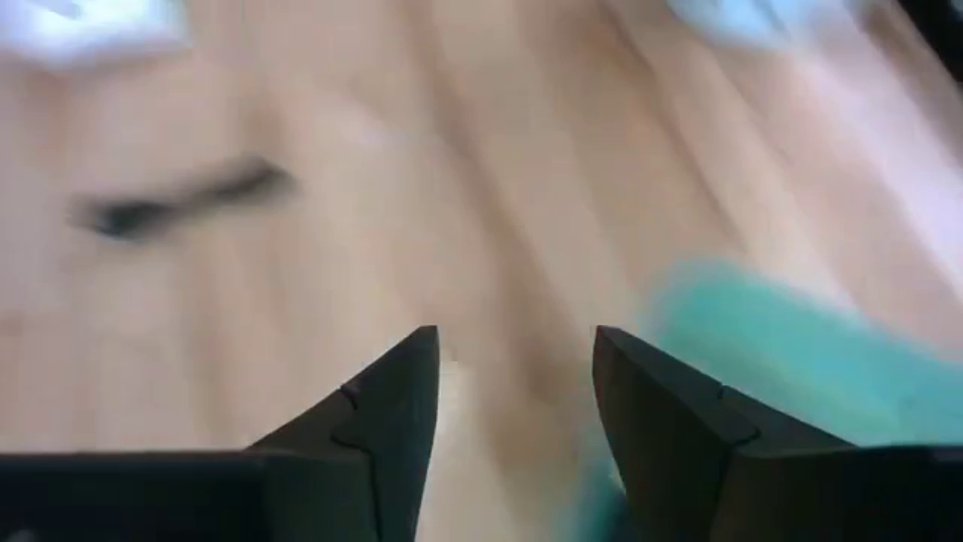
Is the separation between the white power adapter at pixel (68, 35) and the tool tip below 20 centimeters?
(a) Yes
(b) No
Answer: b
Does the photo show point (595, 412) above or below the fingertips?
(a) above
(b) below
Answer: b
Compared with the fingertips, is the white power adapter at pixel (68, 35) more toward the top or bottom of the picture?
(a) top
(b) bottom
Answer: a
